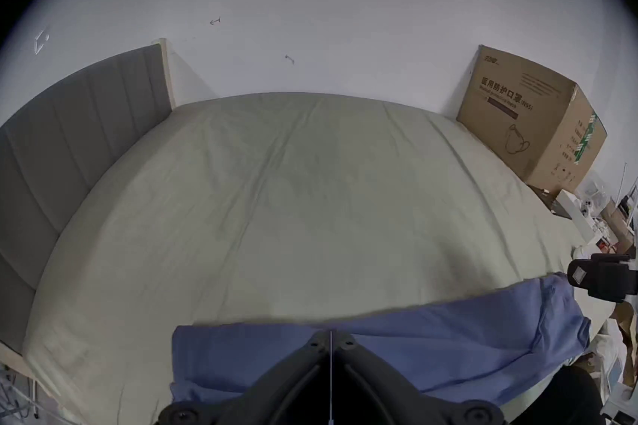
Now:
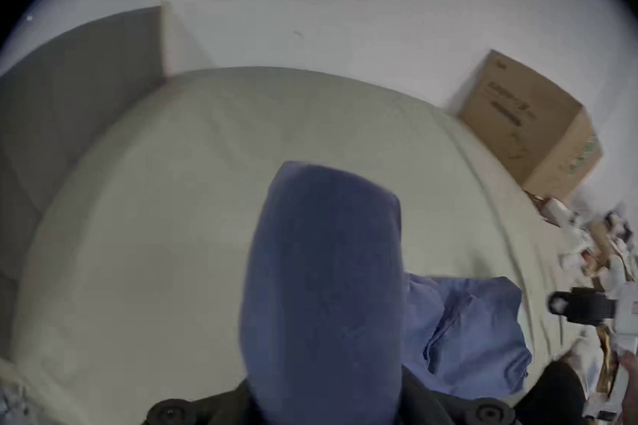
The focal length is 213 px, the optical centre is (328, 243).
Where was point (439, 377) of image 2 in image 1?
hidden
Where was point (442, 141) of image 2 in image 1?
[434, 145]
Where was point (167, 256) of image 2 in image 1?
[161, 262]
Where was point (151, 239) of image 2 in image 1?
[150, 250]
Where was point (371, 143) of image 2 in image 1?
[354, 154]
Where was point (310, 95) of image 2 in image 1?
[300, 116]
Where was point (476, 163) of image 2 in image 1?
[472, 163]
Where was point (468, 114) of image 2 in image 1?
[464, 115]
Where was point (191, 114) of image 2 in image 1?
[191, 143]
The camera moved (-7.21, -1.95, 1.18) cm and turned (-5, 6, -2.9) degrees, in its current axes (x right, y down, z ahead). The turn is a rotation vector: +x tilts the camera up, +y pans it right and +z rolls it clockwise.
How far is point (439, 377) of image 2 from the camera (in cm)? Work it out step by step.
Match in image 1: hidden, so can't triangulate
Depth by eye ≈ 19.4 cm
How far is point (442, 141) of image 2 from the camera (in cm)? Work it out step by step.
Match in image 1: (434, 145)
Lens distortion: too large to triangulate
Depth by eye ≈ 57.2 cm
